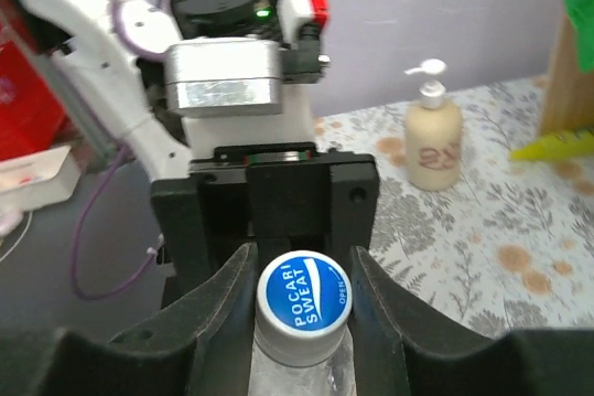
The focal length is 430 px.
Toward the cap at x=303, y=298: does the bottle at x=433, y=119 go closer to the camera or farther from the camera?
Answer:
closer
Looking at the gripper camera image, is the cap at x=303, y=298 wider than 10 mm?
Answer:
yes
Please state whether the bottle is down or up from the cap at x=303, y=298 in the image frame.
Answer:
up
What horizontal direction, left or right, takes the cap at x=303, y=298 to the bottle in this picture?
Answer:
right
